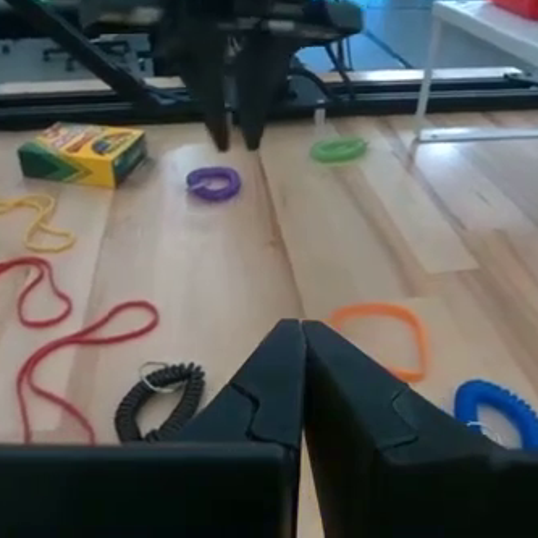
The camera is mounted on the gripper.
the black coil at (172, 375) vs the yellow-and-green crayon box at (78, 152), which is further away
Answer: It would be the yellow-and-green crayon box.
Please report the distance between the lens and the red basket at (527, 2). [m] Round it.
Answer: About 0.42 meters from the camera.
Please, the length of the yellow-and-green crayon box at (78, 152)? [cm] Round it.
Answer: I'd guess 11 centimeters.
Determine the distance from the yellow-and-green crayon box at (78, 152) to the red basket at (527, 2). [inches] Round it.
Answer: Approximately 16 inches.
